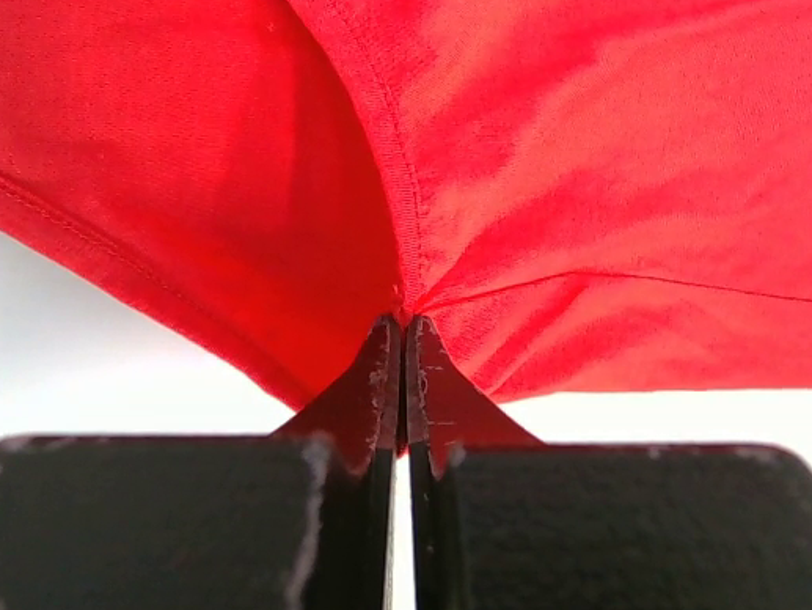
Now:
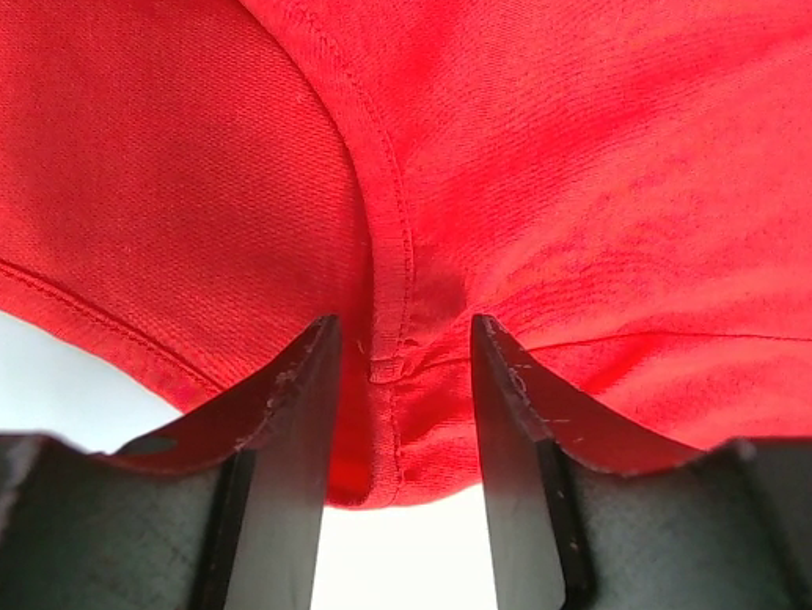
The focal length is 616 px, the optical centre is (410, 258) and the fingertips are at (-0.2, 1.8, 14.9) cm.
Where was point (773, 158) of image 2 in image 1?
[677, 119]
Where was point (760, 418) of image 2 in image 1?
[665, 359]
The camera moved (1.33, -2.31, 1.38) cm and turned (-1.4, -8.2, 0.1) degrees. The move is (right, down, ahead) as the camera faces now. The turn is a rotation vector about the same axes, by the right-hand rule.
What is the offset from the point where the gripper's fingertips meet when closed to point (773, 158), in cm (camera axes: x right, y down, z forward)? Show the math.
Match in image 1: (677, 119)
Lens distortion: small
With the camera's turn undone = (677, 119) rotated by (1.4, 8.2, -0.1) degrees = (791, 91)
Disparity in y = 91 - 158 = -67 px
Pixels from centre = 91 - 258 = -167 px
Depth = (focal length * move down - pixels from centre * move ahead) / disparity = (616 * (-2.31) - (-167) * 1.38) / (-67) = (-1422.96 - (-230.46)) / (-67) = -1192.5 / (-67) = 17.8 cm
Right of the camera = (x - centre x) * depth / focal length = (773 - 410) * 17.8 / 616 = 10.5 cm
Down from the camera = (y - centre y) * depth / focal length = (158 - 258) * 17.8 / 616 = -2.9 cm
Offset = (right, down, depth) - fingertips = (10.5, -2.9, 17.8) - (-0.2, 1.8, 14.9) = (10.7, -4.7, 2.9) cm
Would closing now pinch that exact spot? no
